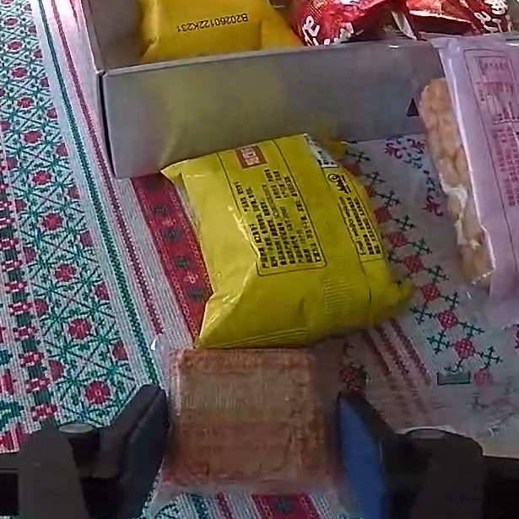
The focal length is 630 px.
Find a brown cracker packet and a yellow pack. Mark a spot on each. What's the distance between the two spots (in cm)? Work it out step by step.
Brown cracker packet: at (250, 416), depth ≈ 14.1 cm
Yellow pack: at (288, 239), depth ≈ 17.0 cm
Difference across the image ≈ 4.2 cm
Depth difference = 17.0 − 14.1 = 2.9 cm
Total distance = √(difference across the image² + depth difference²) = √(4.2² + 2.9²) = 5.1 cm
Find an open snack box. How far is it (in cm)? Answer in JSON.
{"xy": [355, 95], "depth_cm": 21.3}
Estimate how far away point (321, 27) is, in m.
0.20
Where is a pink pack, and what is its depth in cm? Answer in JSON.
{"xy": [507, 171], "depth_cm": 18.1}
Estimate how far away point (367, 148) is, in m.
0.23
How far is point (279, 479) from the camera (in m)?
0.14
